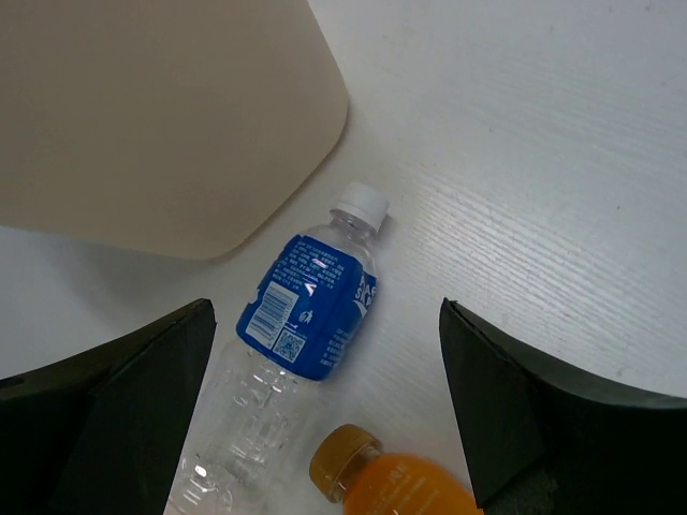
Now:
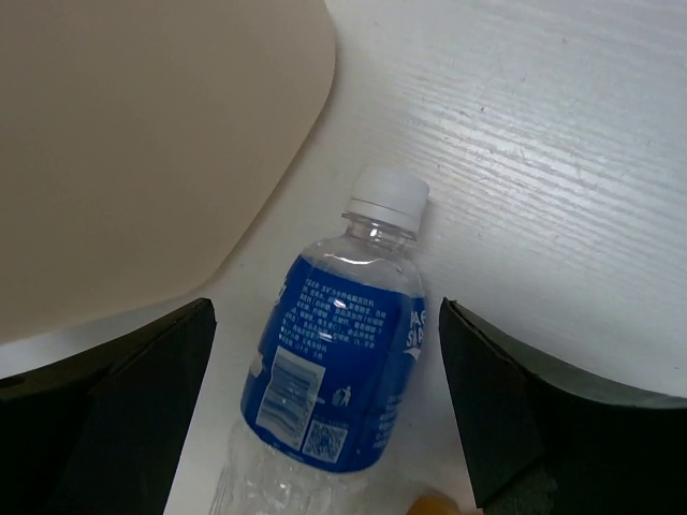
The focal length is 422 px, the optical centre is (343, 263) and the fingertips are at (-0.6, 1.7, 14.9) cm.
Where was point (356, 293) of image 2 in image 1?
[328, 251]
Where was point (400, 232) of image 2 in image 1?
[366, 226]
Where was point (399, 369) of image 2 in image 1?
[348, 312]
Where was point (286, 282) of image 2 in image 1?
[284, 247]
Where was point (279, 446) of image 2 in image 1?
[258, 347]
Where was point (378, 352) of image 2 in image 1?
[334, 292]
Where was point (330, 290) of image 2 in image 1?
[311, 247]
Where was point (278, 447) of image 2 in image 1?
[257, 348]
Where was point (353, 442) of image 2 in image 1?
[307, 352]
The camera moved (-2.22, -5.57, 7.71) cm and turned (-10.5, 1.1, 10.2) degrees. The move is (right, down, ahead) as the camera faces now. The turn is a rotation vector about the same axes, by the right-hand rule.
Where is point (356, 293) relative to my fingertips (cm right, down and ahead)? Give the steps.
Same point in image 1: (328, 251)
Lens distortion: small
Corrected for the turn = (328, 251) rotated by (10.5, -1.1, -10.2) degrees = (311, 176)
Parallax in y = 176 - 293 = -117 px
Pixels from centre = 176 - 263 = -87 px
Depth = (focal length * move down - pixels from centre * move ahead) / parallax = (422 * (-5.57) - (-87) * 7.71) / (-117) = (-2350.54 - (-670.77)) / (-117) = -1679.77 / (-117) = 14.4 cm
Right of the camera = (x - centre x) * depth / focal length = (356 - 343) * 14.4 / 422 = 0.4 cm
Down from the camera = (y - centre y) * depth / focal length = (293 - 263) * 14.4 / 422 = 1.0 cm
Offset = (right, down, depth) - fingertips = (0.4, 1.0, 14.4) - (-0.6, 1.7, 14.9) = (1.0, -0.7, -0.5) cm
Between the fingers? yes
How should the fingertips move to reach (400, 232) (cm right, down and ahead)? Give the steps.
Same point in image 1: (366, 226)
Lens distortion: small
Corrected for the turn = (366, 226) rotated by (10.5, -1.1, -10.2) degrees = (344, 143)
Parallax in y = 143 - 232 = -89 px
Pixels from centre = 143 - 263 = -120 px
Depth = (focal length * move down - pixels from centre * move ahead) / parallax = (422 * (-5.57) - (-120) * 7.71) / (-89) = (-2350.54 - (-925.2)) / (-89) = -1425.34 / (-89) = 16.0 cm
Right of the camera = (x - centre x) * depth / focal length = (400 - 343) * 16.0 / 422 = 2.2 cm
Down from the camera = (y - centre y) * depth / focal length = (232 - 263) * 16.0 / 422 = -1.2 cm
Offset = (right, down, depth) - fingertips = (2.2, -1.2, 16.0) - (-0.6, 1.7, 14.9) = (2.8, -2.9, 1.1) cm
Between the fingers? no
